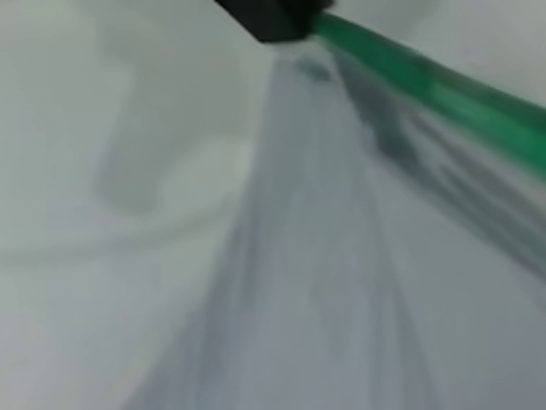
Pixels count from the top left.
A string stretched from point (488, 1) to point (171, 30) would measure 0.121 meters.
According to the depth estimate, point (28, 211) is 0.464 meters from the camera.
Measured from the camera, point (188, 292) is 0.444 meters away.
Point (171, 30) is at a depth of 0.489 meters.
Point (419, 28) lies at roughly 0.480 meters from the camera.
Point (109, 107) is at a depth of 0.478 meters.
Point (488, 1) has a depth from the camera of 0.483 meters.
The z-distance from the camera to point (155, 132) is 0.471 meters.
